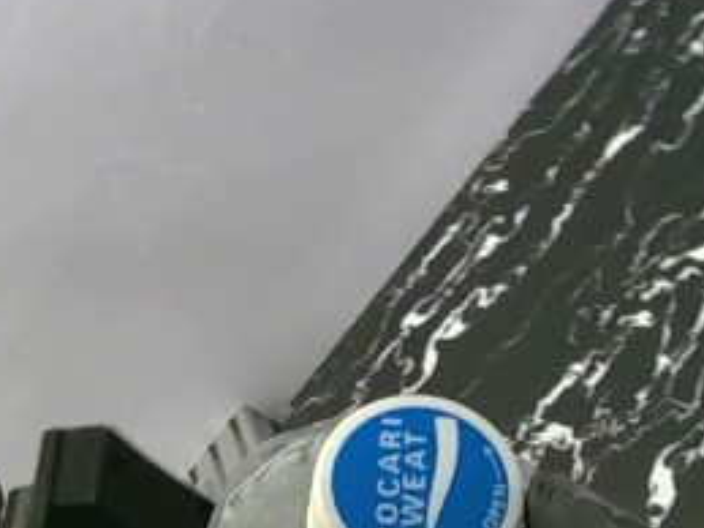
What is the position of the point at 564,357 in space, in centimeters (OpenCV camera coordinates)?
(12.2, 5.5, 62.6)

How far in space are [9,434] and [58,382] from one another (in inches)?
2.41

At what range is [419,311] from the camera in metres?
0.758

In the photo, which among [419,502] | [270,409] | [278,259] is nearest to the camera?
[419,502]

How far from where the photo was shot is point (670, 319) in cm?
58.1

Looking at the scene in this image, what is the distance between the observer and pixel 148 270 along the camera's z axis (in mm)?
801

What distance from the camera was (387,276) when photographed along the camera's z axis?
0.815m

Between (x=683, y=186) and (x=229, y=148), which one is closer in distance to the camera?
(x=683, y=186)

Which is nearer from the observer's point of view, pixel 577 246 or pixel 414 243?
pixel 577 246

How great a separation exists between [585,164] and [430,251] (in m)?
0.136

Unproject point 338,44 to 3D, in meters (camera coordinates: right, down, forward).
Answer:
(-0.011, -0.152, 0.768)

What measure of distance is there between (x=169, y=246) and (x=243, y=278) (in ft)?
0.211

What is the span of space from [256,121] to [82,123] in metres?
0.123

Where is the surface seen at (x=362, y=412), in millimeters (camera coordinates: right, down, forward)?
(1, 21, 151)

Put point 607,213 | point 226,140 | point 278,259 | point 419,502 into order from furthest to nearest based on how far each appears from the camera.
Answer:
point 278,259, point 226,140, point 607,213, point 419,502

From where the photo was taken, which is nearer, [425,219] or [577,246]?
[577,246]

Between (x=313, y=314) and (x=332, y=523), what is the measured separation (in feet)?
2.349

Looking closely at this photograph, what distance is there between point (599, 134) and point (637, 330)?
0.161 m

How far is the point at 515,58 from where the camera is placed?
31.27 inches

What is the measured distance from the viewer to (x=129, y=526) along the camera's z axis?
25.0 centimetres

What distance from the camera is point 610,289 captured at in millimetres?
626

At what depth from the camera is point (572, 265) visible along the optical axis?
661 mm

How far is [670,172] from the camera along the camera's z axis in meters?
0.635
